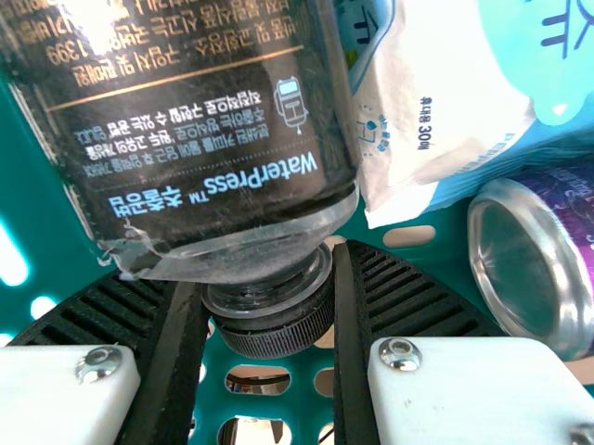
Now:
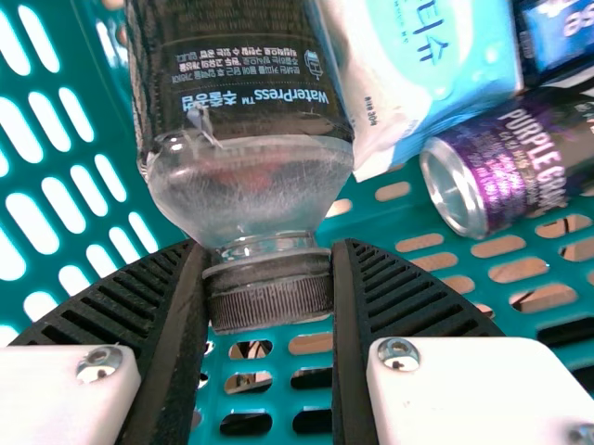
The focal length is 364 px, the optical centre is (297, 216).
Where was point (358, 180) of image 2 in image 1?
[371, 226]
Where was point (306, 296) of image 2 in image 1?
moved
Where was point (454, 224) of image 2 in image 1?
[508, 323]
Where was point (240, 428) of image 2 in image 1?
out of view
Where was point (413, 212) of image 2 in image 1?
[434, 272]
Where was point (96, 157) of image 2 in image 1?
out of view
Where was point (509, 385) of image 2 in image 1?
on the gripper
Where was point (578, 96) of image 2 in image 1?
out of view
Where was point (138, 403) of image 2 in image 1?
on the gripper
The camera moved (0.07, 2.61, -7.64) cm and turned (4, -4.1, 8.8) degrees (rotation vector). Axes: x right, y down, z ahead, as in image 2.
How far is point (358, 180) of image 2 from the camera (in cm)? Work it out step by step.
Same point in image 1: (371, 226)
Lens distortion: small
Without the rotation = (371, 226) rotated by (-4, 4.1, -8.8) degrees = (401, 238)
Shift in y = 238 − 180 = 58 px
Pixels from centre = 238 − 216 = 22 px
Depth = (focal length × move down − pixels from centre × move ahead) / shift = (364 × 2.61 − 22 × (-7.64)) / 58 = (950.04 − (-168.08)) / 58 = 1118.12 / 58 = 19.3 cm
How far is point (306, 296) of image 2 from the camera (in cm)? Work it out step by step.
Same point in image 1: it moved, so can't triangulate
Estimated depth ≈ 10.6 cm
